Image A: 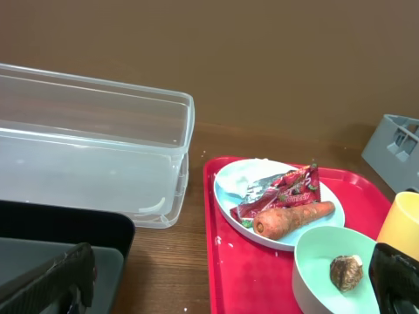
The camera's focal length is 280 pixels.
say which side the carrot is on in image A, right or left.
right
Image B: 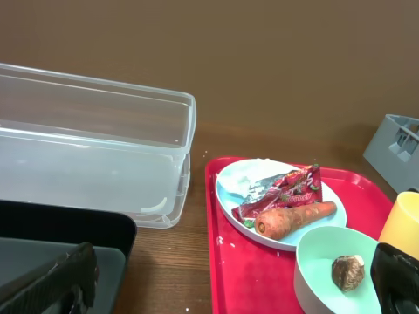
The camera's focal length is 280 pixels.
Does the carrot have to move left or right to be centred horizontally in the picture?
left
